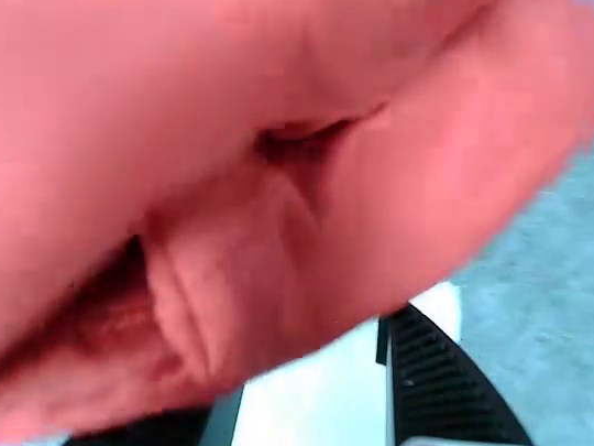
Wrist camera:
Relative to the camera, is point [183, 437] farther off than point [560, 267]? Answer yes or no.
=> no
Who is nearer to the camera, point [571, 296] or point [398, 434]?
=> point [398, 434]
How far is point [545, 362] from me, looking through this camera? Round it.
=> 7 inches
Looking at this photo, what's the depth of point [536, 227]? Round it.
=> 6 inches
